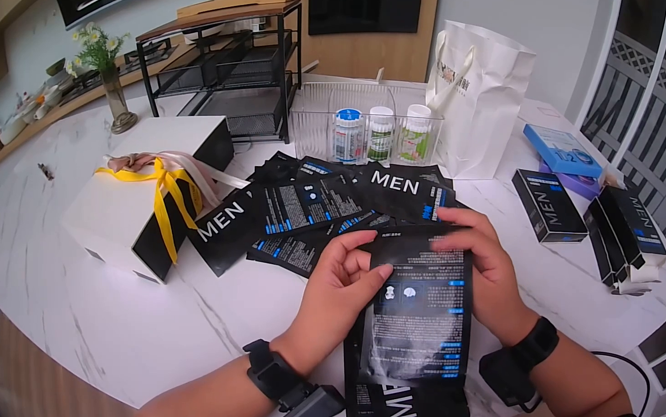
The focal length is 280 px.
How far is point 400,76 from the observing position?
1.46 metres

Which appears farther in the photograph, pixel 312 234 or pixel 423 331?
pixel 312 234

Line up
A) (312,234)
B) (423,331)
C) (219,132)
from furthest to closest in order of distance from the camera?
1. (219,132)
2. (312,234)
3. (423,331)

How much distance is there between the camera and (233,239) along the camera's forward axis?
37.6 centimetres

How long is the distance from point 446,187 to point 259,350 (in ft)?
1.24

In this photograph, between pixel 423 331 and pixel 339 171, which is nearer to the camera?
pixel 423 331

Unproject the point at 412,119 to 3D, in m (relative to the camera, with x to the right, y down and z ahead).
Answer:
(0.138, -0.156, 0.465)

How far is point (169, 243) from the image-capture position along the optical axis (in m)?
0.31

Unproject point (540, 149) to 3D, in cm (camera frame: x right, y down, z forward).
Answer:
(46.3, -12.9, 49.4)

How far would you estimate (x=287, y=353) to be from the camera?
0.22m

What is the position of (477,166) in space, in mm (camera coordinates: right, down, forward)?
(258, -74, 451)

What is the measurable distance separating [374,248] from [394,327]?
0.08 metres

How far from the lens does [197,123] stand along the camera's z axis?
17.48 inches

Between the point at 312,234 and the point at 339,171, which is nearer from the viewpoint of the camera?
the point at 312,234

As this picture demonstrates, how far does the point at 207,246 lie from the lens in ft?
1.21

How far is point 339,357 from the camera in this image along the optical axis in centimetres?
27.0

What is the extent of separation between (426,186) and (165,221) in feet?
1.28

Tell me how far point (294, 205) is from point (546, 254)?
407mm

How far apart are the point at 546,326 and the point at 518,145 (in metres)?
0.51

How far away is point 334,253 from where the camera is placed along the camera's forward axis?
26.7 centimetres

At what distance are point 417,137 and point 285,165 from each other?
23.1 cm

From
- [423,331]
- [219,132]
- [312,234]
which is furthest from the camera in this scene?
[219,132]

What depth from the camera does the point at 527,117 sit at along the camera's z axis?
2.273 ft
